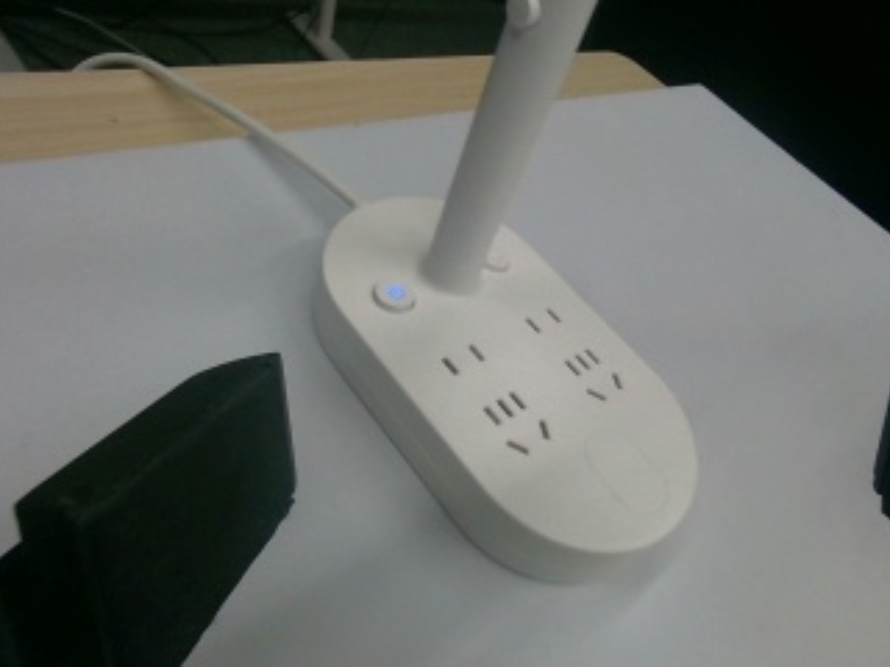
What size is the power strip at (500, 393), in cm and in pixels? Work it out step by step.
Real span ≈ 16.7 cm
Opposite edges: (335, 228), (650, 543)
Apparent span = √((650 − 335)² + (543 − 228)²) = 445 px
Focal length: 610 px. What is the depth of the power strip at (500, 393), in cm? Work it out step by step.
Distance = focal length × real span / apparent span = 610 × 16.7 / 445 = 22.9 cm
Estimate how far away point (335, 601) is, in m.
0.185
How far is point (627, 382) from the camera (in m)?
0.244
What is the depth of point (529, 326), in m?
0.243
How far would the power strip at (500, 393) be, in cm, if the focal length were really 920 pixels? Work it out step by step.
Distance = focal length × real span / apparent span = 920 × 16.7 / 445 = 34.5 cm
